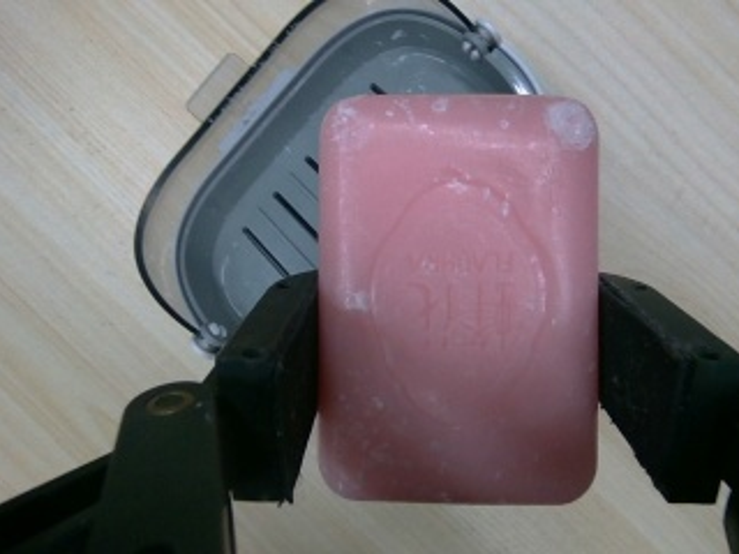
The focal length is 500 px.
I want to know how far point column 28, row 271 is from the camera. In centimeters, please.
I'd say 22.2 centimeters.
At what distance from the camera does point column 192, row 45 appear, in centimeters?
The depth is 20.4 centimeters.
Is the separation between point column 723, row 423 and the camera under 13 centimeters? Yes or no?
yes
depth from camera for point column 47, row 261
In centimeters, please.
Looks like 22.0 centimeters.
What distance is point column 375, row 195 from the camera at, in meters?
The camera is 0.087 meters from point column 375, row 195.
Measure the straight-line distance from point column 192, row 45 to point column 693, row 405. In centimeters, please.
Around 21.0 centimeters.
